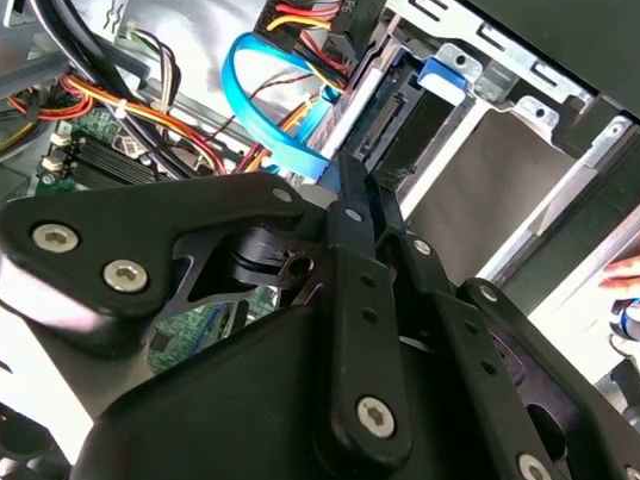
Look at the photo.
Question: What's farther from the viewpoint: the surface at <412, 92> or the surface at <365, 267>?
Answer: Looks like the surface at <412, 92>.

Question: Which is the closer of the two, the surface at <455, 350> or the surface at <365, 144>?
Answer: The surface at <455, 350>, I think.

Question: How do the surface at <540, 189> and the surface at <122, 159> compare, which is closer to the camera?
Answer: That's the surface at <540, 189>.

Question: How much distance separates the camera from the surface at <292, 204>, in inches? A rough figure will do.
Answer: 4 inches from the camera.

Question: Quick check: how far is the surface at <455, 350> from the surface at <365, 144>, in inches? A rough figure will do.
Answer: Around 4 inches.

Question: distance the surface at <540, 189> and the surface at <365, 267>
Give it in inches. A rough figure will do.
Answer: Best guess: 5 inches.

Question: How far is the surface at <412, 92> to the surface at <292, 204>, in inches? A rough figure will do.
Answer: About 3 inches apart.

